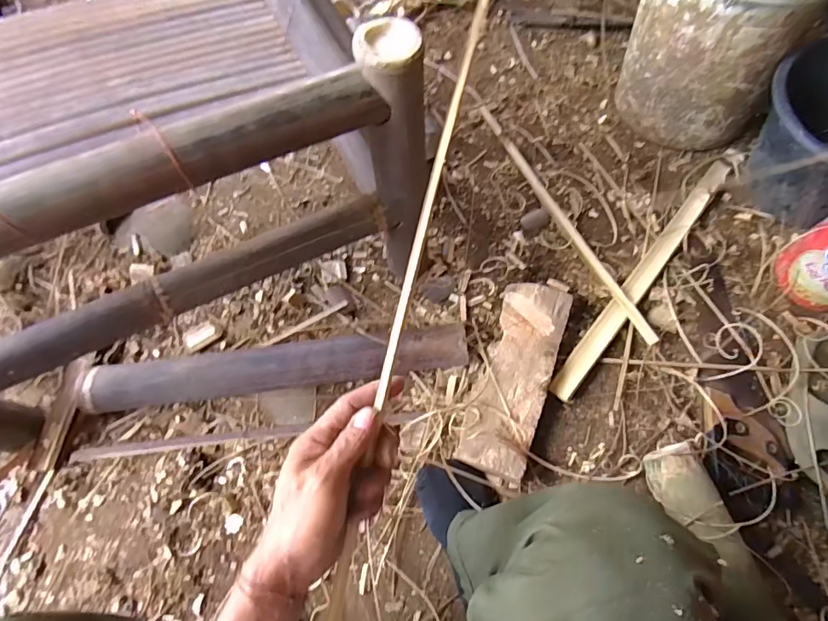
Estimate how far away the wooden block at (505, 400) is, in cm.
73.1
